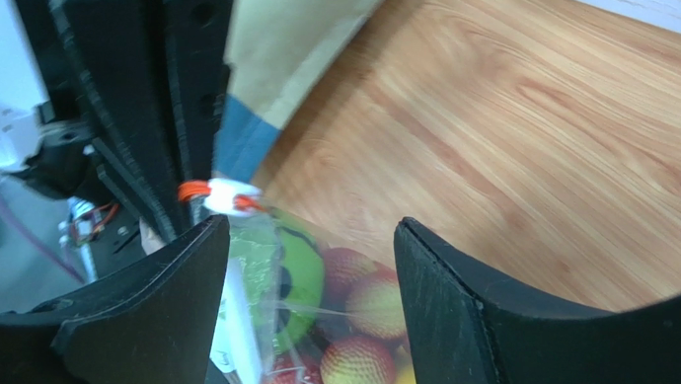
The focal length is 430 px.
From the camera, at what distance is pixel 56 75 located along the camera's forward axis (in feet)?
0.45

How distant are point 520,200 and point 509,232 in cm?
2.9

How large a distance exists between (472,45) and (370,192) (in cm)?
18.2

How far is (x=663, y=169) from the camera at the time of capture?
33.2 centimetres

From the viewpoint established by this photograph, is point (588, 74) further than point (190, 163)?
Yes

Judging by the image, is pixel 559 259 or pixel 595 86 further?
pixel 595 86

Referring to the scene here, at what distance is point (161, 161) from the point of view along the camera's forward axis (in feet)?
0.48

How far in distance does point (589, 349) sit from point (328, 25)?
0.43 meters

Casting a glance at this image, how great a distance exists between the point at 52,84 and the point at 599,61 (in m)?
0.41

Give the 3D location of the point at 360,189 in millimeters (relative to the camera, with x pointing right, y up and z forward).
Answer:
(20, 3, 434)

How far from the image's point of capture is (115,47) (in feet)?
0.39

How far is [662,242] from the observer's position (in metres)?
0.32

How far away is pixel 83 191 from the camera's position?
53.5cm

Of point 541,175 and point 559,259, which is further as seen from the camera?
point 541,175

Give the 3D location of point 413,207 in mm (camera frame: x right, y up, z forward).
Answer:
(67, -14, 404)

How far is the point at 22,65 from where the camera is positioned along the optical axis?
0.41m

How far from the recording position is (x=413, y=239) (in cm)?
12.2

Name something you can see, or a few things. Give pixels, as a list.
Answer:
- bag (291, 286)
